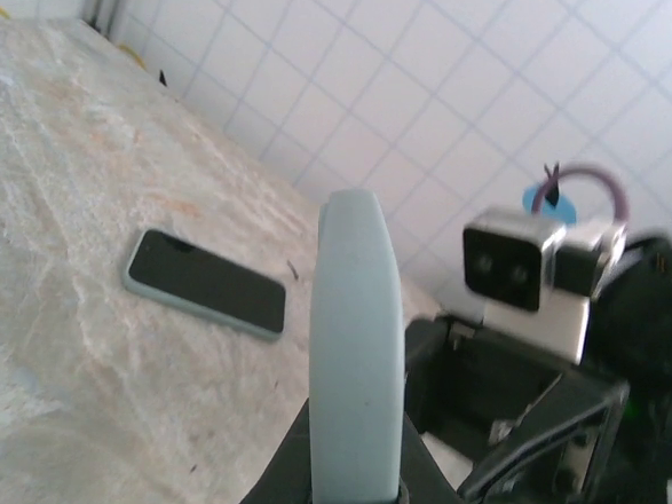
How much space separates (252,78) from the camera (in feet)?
2.127

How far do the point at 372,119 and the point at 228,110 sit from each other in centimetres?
22.1

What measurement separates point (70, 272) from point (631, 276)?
0.390 metres

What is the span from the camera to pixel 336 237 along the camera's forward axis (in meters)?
0.068

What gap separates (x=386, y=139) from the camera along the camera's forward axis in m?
0.633

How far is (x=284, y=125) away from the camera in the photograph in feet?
2.185

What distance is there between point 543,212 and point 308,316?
0.362 meters

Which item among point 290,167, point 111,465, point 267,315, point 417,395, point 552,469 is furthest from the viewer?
point 290,167

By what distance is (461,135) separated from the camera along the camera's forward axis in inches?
23.71

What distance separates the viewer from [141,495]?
0.902 feet

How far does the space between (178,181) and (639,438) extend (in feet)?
1.557

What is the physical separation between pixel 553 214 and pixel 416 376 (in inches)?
18.76

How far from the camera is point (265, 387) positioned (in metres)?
0.381

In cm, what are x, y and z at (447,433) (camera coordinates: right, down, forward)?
(6.0, 9.8, 23.9)

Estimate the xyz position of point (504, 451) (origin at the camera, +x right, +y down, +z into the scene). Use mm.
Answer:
(61, 73, 159)

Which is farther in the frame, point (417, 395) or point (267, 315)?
point (267, 315)

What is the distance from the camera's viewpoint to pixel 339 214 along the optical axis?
73mm

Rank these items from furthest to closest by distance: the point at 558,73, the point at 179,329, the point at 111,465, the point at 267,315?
the point at 558,73 → the point at 267,315 → the point at 179,329 → the point at 111,465

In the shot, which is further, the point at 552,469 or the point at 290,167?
the point at 290,167

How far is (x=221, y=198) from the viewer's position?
52.1cm

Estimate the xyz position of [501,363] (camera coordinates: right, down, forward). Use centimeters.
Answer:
(8.1, 5.4, 21.5)

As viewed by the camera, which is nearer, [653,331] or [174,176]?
[653,331]

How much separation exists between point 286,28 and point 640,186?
507 millimetres
